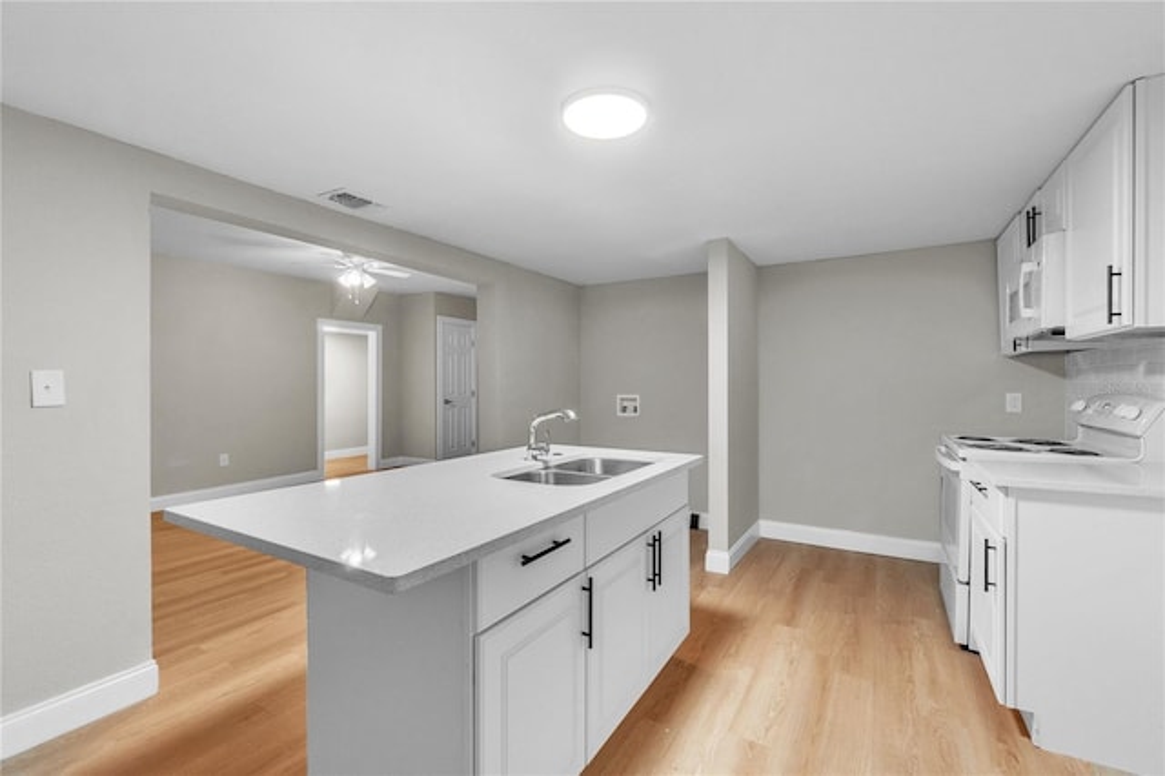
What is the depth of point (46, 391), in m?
1.96
